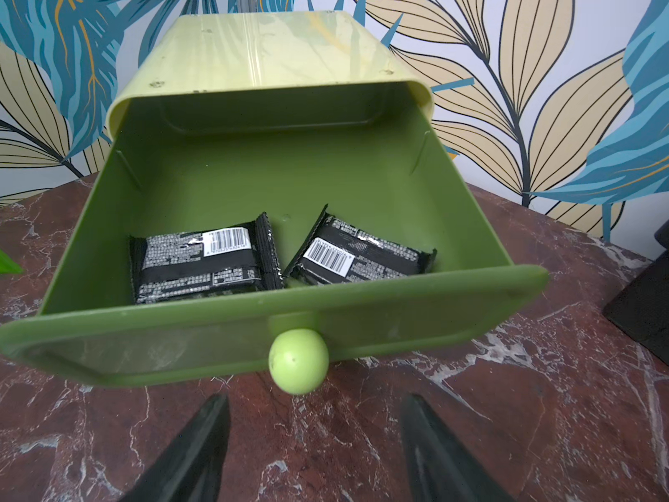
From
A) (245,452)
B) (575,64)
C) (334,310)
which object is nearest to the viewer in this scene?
(334,310)

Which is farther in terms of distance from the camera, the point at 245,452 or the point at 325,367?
the point at 245,452

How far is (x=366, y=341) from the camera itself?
129mm

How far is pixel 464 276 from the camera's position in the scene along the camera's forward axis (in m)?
0.103

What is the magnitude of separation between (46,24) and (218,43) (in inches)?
18.12

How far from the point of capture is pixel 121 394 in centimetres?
24.9

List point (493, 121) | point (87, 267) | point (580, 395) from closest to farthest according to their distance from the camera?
point (87, 267)
point (580, 395)
point (493, 121)

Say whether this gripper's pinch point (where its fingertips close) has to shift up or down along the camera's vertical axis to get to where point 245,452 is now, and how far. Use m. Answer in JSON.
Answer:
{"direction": "down", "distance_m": 0.106}

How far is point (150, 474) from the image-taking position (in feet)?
0.199

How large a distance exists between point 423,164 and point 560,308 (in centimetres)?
27.9

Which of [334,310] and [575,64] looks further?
[575,64]

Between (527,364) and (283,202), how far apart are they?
0.939 ft

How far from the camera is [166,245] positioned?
0.155 m

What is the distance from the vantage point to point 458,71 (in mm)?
458

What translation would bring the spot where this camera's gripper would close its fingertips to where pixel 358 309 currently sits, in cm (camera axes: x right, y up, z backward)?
(1.5, 3.0, -0.7)

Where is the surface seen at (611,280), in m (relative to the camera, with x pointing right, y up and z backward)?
(0.345, -0.035, -0.381)

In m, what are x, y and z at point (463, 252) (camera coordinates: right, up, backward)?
(0.070, 0.000, -0.159)

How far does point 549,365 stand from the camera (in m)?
0.301

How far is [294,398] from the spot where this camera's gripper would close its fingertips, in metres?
0.185

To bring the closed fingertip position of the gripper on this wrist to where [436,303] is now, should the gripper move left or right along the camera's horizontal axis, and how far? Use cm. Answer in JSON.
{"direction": "right", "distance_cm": 4.4}

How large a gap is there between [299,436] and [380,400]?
78 millimetres

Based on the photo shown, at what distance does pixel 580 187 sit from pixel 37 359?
590mm

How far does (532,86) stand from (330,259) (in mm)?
434

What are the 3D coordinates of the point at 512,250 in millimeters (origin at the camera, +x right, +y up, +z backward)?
(244, 1, -409)

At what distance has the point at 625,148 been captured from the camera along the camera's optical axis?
390mm

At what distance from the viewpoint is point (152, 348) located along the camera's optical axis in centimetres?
10.1

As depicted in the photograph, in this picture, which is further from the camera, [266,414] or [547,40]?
[547,40]
